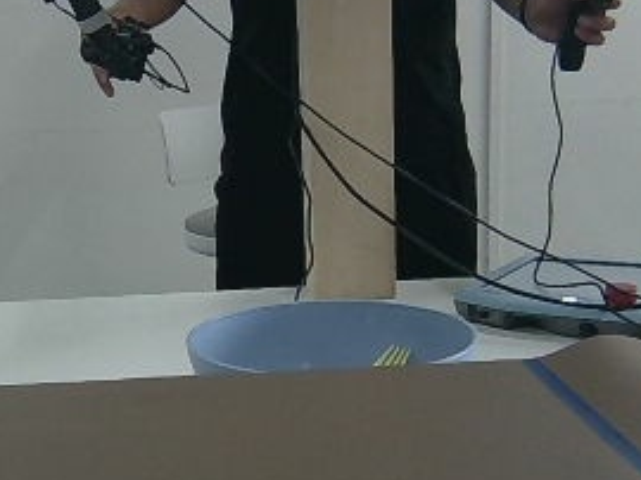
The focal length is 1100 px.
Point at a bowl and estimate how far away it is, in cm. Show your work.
Pixel: (305, 333)
Edge pixels: (188, 341), (470, 328)
Size in pixels = sqrt((470 - 188)^2 + (341 - 328)^2) = 282 px
Real size ≈ 19.5 cm
Depth = focal length * real size / size in pixels = 1100 * 19.5 / 282 = 76.1 cm
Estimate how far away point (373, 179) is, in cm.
121.8
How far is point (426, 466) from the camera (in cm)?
50.1
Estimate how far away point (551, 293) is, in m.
1.103
